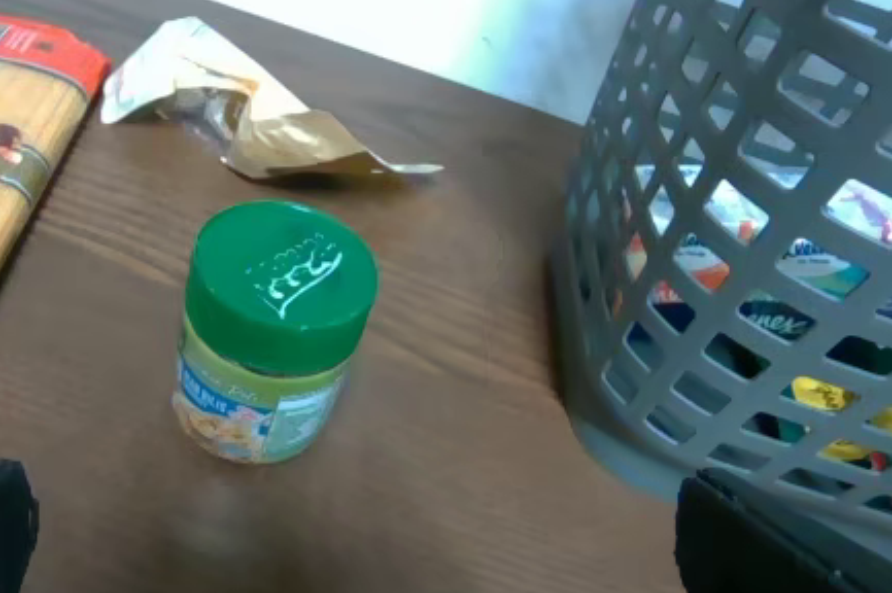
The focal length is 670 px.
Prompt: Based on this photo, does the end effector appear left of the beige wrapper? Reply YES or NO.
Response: NO.

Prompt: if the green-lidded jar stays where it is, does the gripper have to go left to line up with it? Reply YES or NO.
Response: YES.

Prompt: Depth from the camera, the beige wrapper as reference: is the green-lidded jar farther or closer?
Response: Closer.

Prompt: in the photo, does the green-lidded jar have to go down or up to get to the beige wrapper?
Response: Up.

